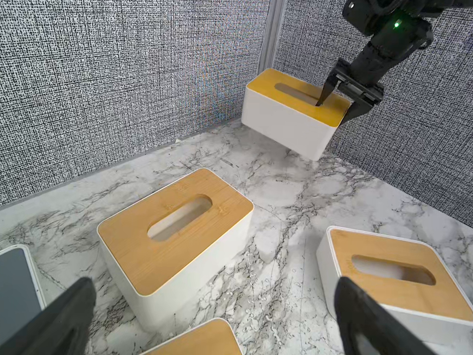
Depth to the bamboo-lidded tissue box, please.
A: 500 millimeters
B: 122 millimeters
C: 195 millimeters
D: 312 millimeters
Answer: A: 500 millimeters
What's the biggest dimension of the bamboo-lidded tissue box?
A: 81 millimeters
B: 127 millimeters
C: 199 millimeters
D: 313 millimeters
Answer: C: 199 millimeters
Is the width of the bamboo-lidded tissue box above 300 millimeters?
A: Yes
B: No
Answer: B: No
